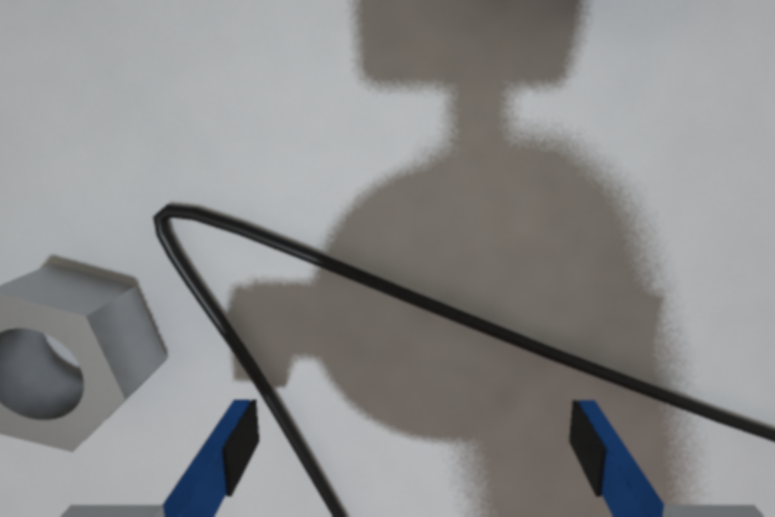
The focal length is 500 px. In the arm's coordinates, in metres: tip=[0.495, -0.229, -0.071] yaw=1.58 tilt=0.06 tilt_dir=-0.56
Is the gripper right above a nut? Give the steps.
Nut: pixel (32, 375)
Spot straight below the gripper: (417, 379)
Gap right in the picture ~ -0.101 m
Gap up in the picture ~ 0.005 m
Picture right, in the arm's axes = (cos(yaw), sin(yaw)) = (cos(1.58), sin(1.58)) = (-0.009, 1.000)
Picture up, in the arm's axes = (-sin(yaw), cos(yaw)) = (-1.000, -0.009)
Move = gap right * picture right + gap up * picture up = -0.101 * (-0.009, 1.000) + 0.005 * (-1.000, -0.009) = (-0.004, -0.101) m
Target = tip + move = (0.495, -0.229) + (-0.004, -0.101) = (0.491, -0.330) m
Length of the move = sqrt((-0.004)**2 + (-0.101)**2) = 0.101 m
Lined up (within 0.02 m)? 0.101 >= 0.02, so no
